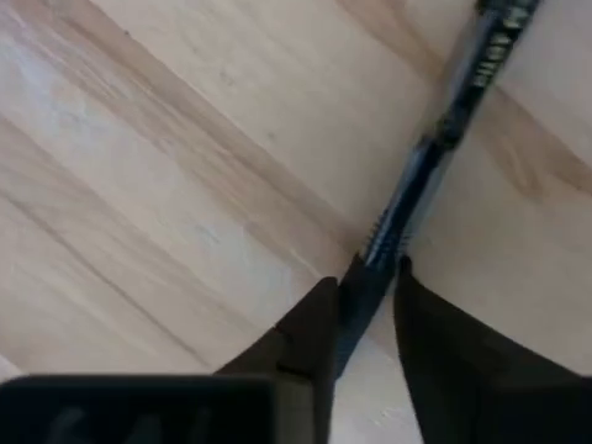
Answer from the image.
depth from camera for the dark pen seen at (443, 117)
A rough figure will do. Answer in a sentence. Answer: The dark pen seen at (443, 117) appears at a camera distance of 4 in.
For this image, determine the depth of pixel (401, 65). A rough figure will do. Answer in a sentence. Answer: The camera is separated from pixel (401, 65) by 4 in.
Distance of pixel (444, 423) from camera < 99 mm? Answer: yes
